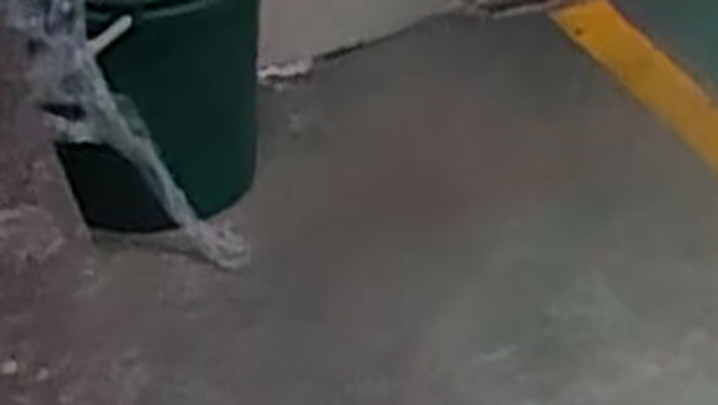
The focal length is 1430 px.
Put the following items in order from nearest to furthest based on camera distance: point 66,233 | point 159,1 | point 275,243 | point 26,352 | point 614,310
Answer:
point 26,352 → point 66,233 → point 159,1 → point 614,310 → point 275,243

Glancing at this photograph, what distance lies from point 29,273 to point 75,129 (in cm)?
60.7

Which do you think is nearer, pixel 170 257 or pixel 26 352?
pixel 26 352

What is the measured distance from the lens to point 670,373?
5.051ft

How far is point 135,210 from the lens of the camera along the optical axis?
5.335 feet

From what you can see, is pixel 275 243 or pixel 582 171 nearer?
pixel 582 171

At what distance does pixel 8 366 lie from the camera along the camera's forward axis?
844mm

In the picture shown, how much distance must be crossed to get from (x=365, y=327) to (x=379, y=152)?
257 mm

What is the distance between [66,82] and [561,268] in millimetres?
604

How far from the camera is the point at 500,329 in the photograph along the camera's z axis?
170.2 centimetres

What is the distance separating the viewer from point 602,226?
5.399 ft

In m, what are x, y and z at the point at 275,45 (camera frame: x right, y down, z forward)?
(-0.112, -0.210, 1.916)

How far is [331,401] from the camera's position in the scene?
1555 millimetres

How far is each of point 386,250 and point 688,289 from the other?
1.197ft

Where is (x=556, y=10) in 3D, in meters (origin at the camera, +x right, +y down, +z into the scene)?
(0.287, -0.281, 2.146)

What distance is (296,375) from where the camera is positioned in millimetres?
1597

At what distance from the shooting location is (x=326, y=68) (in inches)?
78.42

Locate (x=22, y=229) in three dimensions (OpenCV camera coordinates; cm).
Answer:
(-23.0, 1.8, 96.5)

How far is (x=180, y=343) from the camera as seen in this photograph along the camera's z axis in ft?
5.099

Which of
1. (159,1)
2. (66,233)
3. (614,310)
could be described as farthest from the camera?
(614,310)

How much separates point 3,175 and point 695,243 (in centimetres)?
89.3

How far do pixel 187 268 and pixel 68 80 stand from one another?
30.3cm
